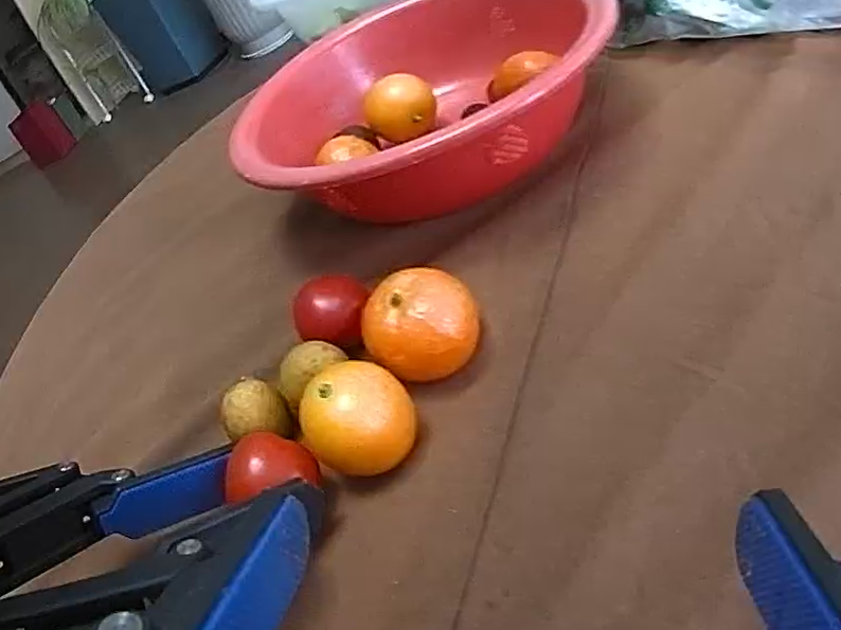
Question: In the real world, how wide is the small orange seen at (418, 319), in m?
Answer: Roughly 0.039 m.

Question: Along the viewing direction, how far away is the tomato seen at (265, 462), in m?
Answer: It's roughly 0.189 m from the lens.

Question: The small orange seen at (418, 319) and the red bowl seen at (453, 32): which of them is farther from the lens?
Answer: That would be the red bowl.

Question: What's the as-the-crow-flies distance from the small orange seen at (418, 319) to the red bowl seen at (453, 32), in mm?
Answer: roughly 224 mm

